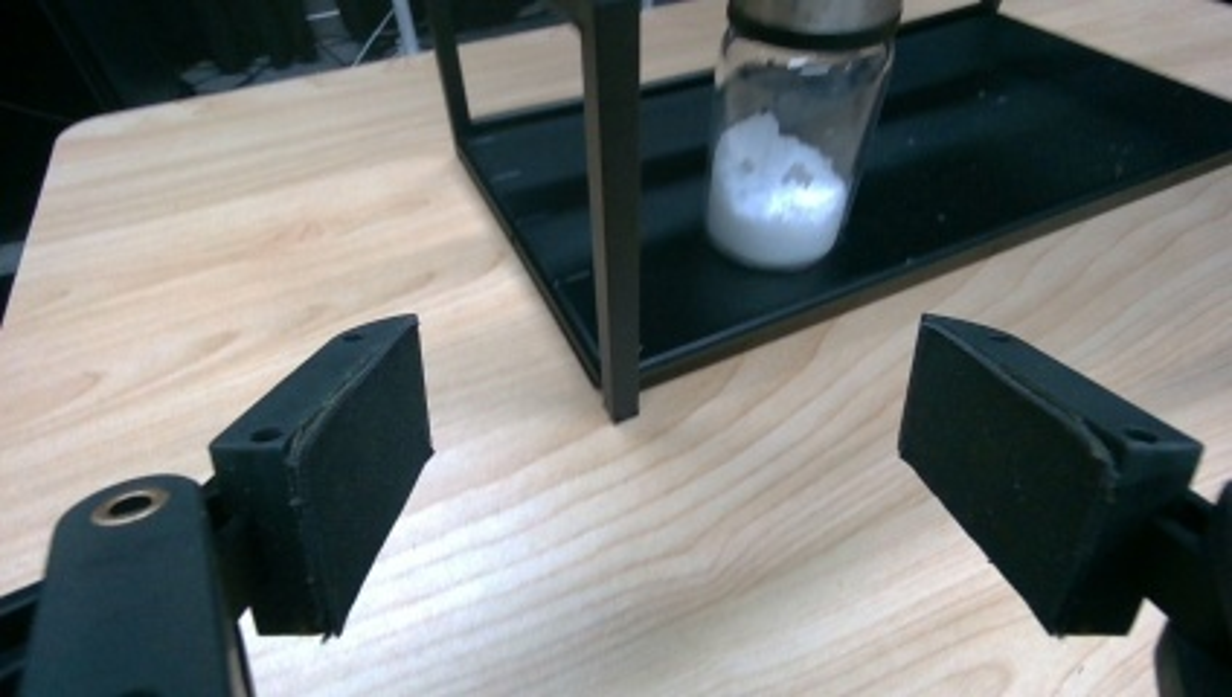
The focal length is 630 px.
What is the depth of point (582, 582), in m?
0.185
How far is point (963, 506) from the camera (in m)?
0.091
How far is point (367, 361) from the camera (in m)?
0.085
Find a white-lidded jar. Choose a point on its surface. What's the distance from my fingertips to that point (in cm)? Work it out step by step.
Where the fingertips would meet: at (672, 359), depth ≈ 11.2 cm
White-lidded jar: at (806, 59), depth ≈ 19.4 cm
Ahead = object depth − fingertip depth = 19.4 − 11.2 = 8.2 cm
Right of the fingertips ≈ 4.9 cm
Down from the fingertips ≈ -9.2 cm
Total distance = √(ahead² + right² + down²) = √(8.2² + 4.9² + (-9.2)²) = 13.3 cm
